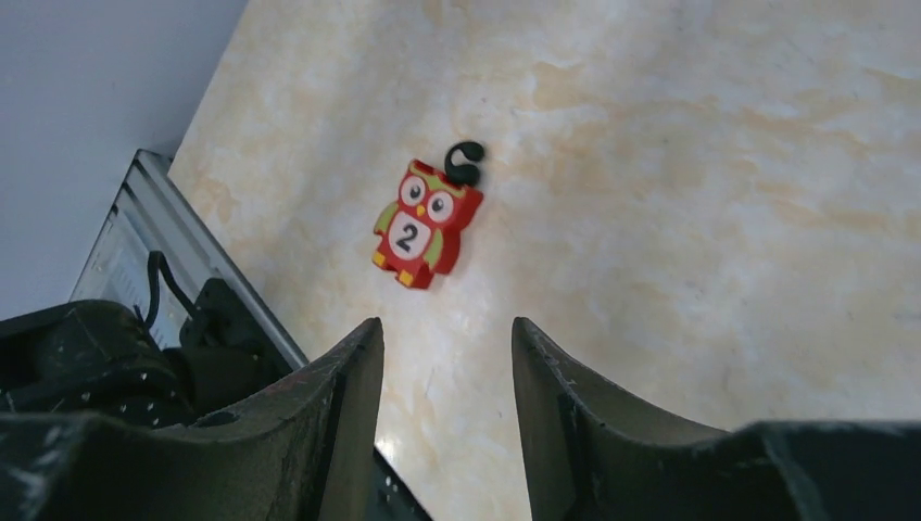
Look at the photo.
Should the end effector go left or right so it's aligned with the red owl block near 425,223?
Left, I think.
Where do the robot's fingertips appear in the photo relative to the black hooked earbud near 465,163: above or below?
The robot's fingertips appear below the black hooked earbud near 465,163 in the photo.
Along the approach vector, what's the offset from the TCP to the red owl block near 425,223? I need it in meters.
Around 0.116 meters to go.
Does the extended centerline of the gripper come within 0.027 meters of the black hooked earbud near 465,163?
no
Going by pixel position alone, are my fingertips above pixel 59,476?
Yes.
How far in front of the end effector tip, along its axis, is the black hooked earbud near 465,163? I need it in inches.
6.0 inches along the approach axis.
